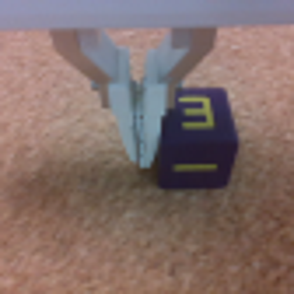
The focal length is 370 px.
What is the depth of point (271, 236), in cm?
16.7
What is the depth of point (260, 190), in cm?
18.4
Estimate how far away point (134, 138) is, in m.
0.173
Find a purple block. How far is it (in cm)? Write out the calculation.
Location: (197, 148)
Edges: (197, 89), (197, 187)
Size in pixels = 187 - 89 = 98 px
Real size ≈ 5.0 cm
Depth = focal length × real size / size in pixels = 370 × 5.0 / 98 = 18.9 cm
